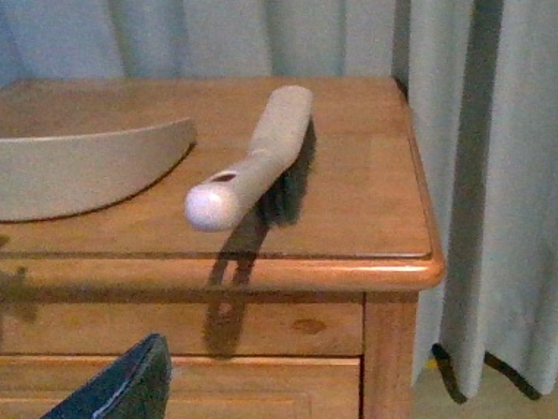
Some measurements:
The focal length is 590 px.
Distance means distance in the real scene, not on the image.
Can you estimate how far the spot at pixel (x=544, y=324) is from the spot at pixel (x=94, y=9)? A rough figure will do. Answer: roughly 731mm
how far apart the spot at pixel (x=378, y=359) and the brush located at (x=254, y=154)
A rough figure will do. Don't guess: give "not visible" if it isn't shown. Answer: roughly 184mm
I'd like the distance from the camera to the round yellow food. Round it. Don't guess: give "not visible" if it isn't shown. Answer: not visible
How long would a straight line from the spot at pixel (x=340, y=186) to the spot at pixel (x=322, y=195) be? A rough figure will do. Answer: roughly 20mm
